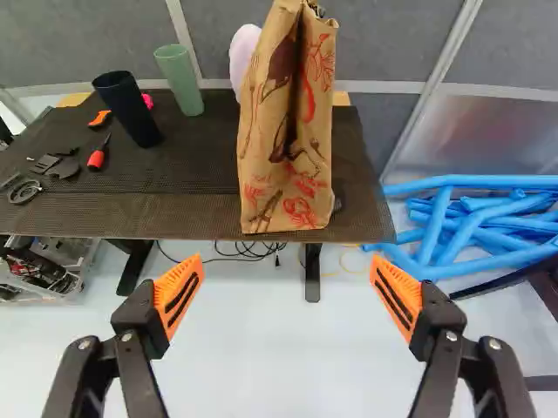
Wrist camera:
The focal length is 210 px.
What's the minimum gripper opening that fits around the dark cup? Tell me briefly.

80 millimeters or so.

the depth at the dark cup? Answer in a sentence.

That's 490 millimeters.

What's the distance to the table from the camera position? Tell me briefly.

470 millimeters or so.

